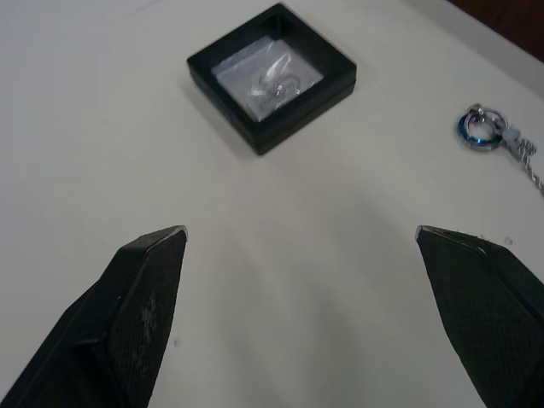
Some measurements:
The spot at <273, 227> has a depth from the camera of 6.8 inches.
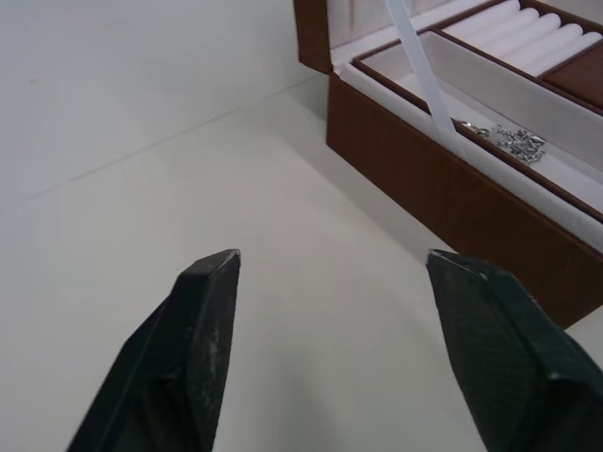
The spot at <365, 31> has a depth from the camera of 8.8 inches.
